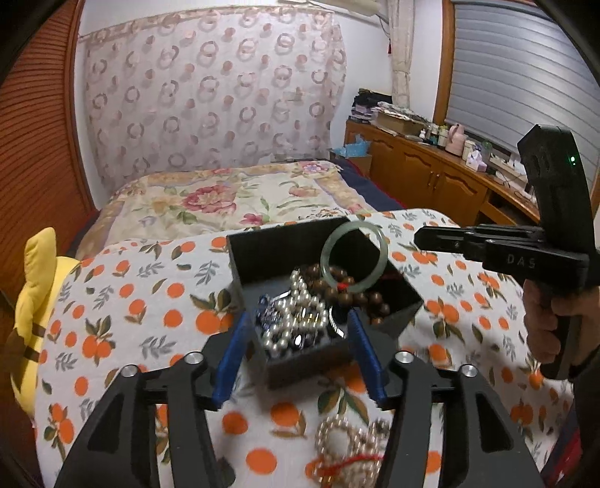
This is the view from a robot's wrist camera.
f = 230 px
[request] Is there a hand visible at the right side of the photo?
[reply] Yes, there is.
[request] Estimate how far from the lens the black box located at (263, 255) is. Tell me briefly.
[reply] The camera is separated from the black box located at (263, 255) by 22.5 centimeters.
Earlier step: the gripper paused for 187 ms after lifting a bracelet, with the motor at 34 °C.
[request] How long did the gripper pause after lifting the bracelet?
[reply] 187 ms
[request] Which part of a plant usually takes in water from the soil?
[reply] The roots
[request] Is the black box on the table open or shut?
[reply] Open
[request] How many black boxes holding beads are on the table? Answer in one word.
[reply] One
